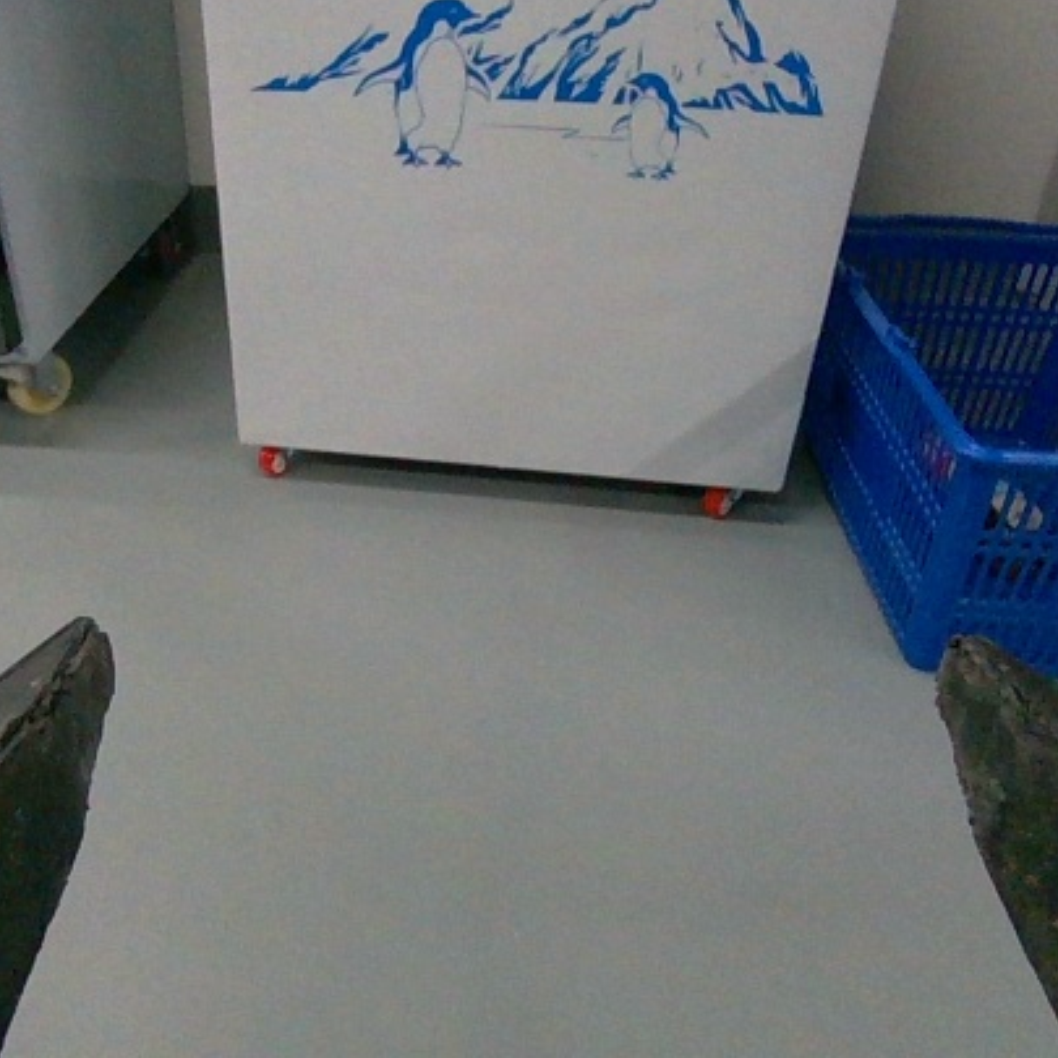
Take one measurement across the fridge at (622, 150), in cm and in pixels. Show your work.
Physical size ≈ 48.9 cm
Endpoints: (215, 150), (860, 150)
Size in pixels = 860 − 215 = 645 px
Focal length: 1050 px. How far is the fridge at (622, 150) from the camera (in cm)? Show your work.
Distance = focal length × physical size ÷ size in pixels = 1050 × 48.9 ÷ 645 = 79.6 cm
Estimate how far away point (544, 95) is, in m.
0.768
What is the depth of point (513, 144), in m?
0.792
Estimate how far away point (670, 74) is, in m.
0.748
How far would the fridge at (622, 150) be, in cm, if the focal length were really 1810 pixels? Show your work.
Distance = focal length × physical size ÷ size in pixels = 1810 × 48.9 ÷ 645 = 137.2 cm
